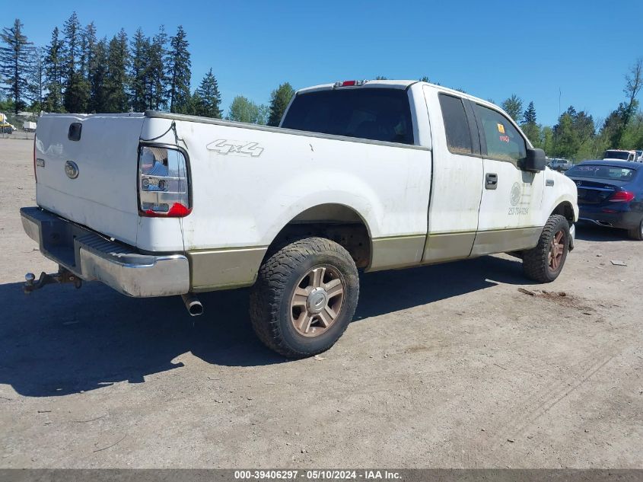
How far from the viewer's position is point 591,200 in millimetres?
10742

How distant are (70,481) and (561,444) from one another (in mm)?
2636

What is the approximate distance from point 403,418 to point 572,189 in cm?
506

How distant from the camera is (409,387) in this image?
3.43 metres

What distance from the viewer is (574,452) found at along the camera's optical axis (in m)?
2.82

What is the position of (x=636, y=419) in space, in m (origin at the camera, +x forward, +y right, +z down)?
(3.22, 2.06, 1.16)

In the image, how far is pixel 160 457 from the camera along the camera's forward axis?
99.3 inches

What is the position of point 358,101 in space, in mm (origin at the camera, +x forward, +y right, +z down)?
(4918, 364, -1386)

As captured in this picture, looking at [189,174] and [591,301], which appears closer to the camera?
[189,174]

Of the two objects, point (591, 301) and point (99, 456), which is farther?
point (591, 301)

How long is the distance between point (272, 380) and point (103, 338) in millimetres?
1492

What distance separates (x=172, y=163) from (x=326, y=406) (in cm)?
175

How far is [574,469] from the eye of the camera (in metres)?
2.67

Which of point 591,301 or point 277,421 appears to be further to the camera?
point 591,301

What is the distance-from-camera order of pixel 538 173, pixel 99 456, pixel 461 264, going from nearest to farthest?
pixel 99 456
pixel 538 173
pixel 461 264

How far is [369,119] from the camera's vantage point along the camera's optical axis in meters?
4.81

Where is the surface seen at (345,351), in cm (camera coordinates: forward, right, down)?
(395, 19, 88)

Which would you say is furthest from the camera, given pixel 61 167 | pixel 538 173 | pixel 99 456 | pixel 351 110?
pixel 538 173

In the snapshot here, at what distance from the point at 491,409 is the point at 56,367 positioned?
2945 millimetres

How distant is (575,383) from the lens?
12.0 ft

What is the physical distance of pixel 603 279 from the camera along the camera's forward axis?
707 centimetres

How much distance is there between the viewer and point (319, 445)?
2711 mm

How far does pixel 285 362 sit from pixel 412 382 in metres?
0.93
